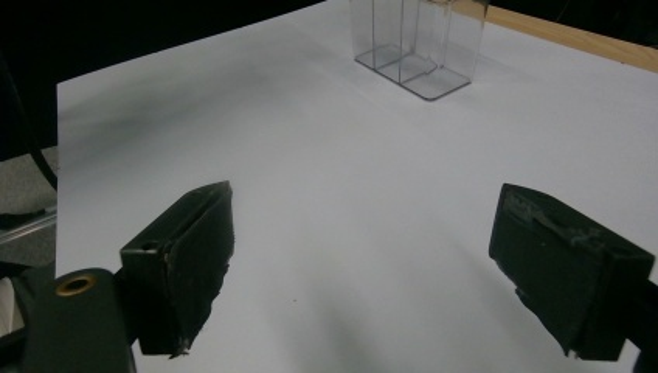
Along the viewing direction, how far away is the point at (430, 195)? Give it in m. About 0.234 metres.
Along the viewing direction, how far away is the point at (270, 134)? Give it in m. About 0.304 metres.
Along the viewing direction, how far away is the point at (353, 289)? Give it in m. About 0.191 metres.
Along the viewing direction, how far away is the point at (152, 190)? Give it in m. About 0.270 metres.
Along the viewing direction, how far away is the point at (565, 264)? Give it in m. About 0.068 metres.
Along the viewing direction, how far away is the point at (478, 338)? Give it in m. About 0.165 metres.
